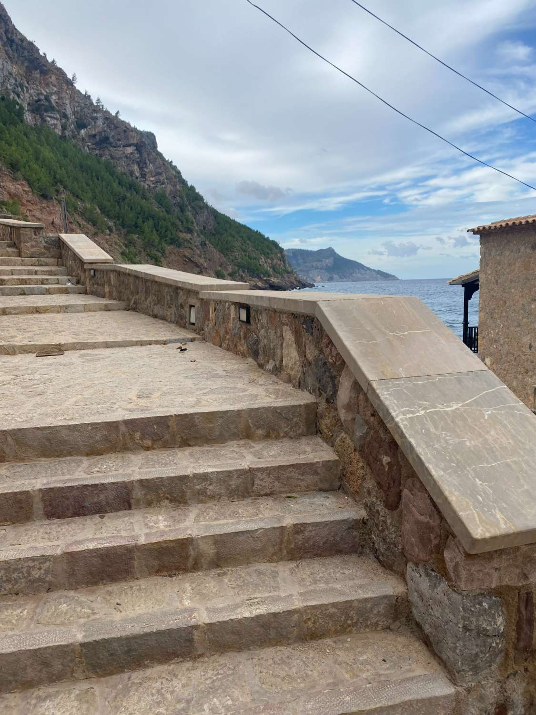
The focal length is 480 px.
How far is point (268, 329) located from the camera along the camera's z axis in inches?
133

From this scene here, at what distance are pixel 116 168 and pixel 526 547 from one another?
232 feet

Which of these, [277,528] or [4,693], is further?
[277,528]

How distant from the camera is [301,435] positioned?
104 inches

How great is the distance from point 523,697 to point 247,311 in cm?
276

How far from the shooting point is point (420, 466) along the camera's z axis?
1.69 meters

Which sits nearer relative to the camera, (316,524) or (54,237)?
(316,524)

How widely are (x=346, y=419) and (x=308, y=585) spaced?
0.76 metres

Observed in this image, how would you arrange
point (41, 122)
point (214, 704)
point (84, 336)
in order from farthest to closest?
1. point (41, 122)
2. point (84, 336)
3. point (214, 704)

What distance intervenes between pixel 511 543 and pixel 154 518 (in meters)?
1.40

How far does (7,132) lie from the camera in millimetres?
37406

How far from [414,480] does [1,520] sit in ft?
5.67

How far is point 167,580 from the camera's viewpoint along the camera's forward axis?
1945 millimetres

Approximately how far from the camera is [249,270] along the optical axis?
79188 millimetres

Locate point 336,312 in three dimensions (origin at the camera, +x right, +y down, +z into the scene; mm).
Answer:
(340, -222, 2402)

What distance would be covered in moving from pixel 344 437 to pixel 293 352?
0.79m

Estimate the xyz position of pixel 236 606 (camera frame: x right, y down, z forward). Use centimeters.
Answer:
(-12, 92, 179)

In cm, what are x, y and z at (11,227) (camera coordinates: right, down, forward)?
(-511, -259, 958)

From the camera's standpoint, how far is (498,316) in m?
12.8

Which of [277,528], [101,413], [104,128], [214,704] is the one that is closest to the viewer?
[214,704]

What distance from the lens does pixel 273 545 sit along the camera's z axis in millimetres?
2049

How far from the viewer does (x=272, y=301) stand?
10.2 feet
